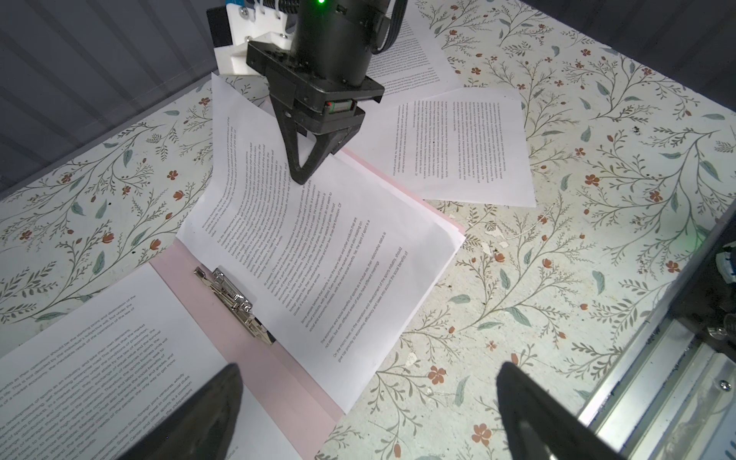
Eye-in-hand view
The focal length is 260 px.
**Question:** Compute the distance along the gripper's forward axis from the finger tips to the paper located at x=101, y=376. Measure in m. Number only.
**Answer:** 0.120

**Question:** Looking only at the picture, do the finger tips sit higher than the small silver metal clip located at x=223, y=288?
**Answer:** no

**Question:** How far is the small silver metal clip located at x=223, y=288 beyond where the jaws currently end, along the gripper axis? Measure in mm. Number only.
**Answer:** 200

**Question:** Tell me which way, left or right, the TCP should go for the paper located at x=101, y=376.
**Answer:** left

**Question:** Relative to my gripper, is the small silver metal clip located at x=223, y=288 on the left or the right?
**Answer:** left

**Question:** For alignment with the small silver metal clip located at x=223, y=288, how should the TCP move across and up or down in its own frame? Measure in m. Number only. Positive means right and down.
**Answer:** -0.178, 0.119

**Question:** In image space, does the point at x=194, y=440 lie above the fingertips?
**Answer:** no

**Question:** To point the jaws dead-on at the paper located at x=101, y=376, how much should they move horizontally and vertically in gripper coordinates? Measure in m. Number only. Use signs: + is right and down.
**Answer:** -0.279, 0.162

